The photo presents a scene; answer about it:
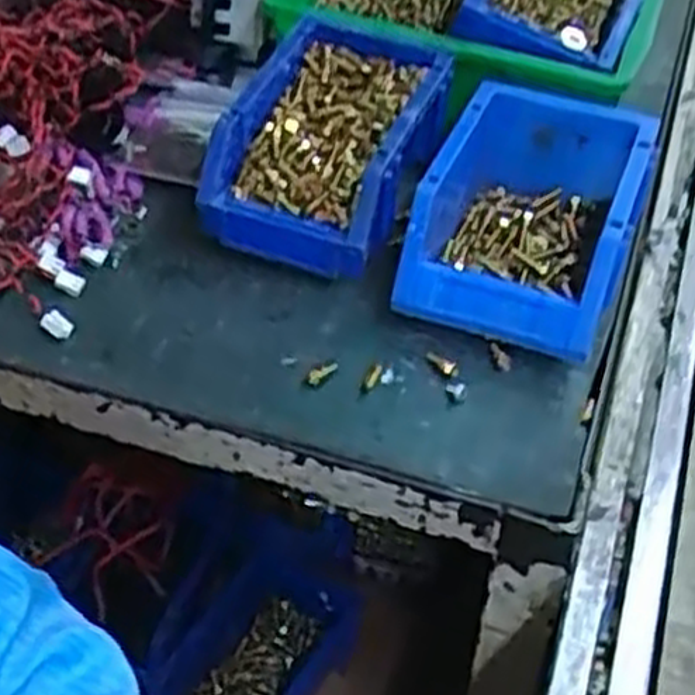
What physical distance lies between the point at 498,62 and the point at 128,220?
24.7 centimetres

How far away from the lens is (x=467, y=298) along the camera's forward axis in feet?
1.793

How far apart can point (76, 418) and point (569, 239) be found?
29.5 centimetres

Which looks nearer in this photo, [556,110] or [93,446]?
[556,110]

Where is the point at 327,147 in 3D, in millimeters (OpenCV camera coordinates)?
(-12, -116, 604)

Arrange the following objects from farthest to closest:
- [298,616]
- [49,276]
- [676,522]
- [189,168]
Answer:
[298,616] → [189,168] → [49,276] → [676,522]

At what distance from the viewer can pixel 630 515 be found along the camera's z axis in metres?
0.524

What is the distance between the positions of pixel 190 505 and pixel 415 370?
0.384 m

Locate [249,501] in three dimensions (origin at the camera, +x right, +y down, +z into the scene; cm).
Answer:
(-8.2, 12.9, 88.0)

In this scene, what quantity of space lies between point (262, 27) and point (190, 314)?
0.241m

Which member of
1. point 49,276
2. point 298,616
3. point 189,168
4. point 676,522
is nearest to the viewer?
point 676,522

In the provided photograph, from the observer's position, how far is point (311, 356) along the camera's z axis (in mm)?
553

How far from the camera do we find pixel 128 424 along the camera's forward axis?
0.541 m

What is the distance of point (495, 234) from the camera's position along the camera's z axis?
607mm

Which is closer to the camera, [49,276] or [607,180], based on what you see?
[49,276]

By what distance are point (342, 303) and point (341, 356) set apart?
38 millimetres

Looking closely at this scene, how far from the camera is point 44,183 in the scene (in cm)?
61.8

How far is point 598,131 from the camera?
2.020 ft

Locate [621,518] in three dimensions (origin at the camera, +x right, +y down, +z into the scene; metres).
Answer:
(0.137, 0.086, 0.521)

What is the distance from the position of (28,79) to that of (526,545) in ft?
1.321

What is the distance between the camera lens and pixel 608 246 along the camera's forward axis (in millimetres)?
537

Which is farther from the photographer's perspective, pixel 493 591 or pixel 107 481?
pixel 107 481

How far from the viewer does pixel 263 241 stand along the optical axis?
58.6cm
